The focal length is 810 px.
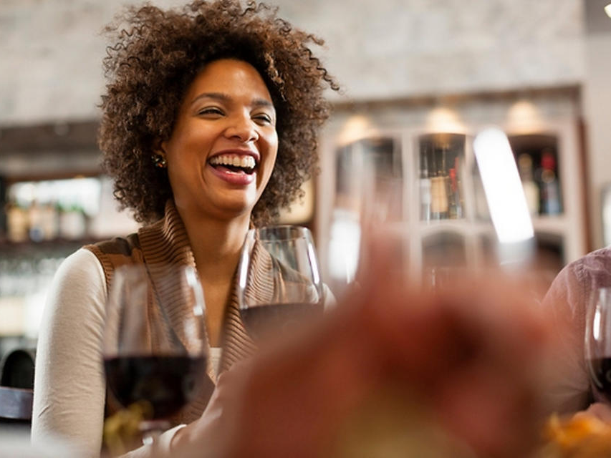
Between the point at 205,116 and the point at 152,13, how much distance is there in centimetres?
33

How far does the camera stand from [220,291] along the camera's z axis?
1.48 m

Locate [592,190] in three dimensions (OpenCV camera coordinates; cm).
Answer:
(125, -17, 354)

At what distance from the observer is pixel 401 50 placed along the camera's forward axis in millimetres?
3669

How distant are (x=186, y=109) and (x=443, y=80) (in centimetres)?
217

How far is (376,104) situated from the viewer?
372 cm

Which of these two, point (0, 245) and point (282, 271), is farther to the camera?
point (0, 245)

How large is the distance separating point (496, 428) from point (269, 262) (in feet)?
1.62

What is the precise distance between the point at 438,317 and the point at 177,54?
1415 millimetres

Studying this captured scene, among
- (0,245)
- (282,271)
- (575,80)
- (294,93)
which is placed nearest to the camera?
(282,271)

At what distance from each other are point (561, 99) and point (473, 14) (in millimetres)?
542

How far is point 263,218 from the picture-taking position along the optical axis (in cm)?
184

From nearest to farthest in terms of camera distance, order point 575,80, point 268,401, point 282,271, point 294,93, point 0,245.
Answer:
1. point 268,401
2. point 282,271
3. point 294,93
4. point 575,80
5. point 0,245

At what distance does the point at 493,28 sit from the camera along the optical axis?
3.59 meters

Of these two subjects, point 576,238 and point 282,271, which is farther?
point 576,238

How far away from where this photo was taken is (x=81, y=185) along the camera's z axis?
14.3ft

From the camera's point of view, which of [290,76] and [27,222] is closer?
[290,76]

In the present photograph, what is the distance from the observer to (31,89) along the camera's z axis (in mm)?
4120

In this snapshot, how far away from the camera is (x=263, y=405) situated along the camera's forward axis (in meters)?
0.31

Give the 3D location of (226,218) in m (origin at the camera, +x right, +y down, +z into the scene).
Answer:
(-0.15, -0.02, 1.54)

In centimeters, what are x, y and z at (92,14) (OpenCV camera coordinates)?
(-108, -109, 411)

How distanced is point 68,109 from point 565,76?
7.71ft

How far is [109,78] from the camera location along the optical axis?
1.78 m
